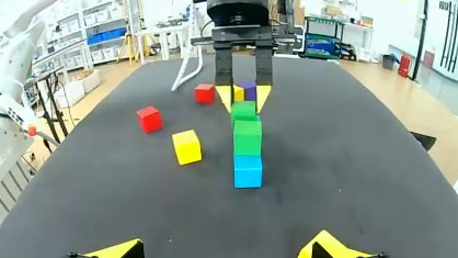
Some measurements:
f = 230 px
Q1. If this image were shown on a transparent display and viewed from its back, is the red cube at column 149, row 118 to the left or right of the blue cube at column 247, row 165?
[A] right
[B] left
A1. A

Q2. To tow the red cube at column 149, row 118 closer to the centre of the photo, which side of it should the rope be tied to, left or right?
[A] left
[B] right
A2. B

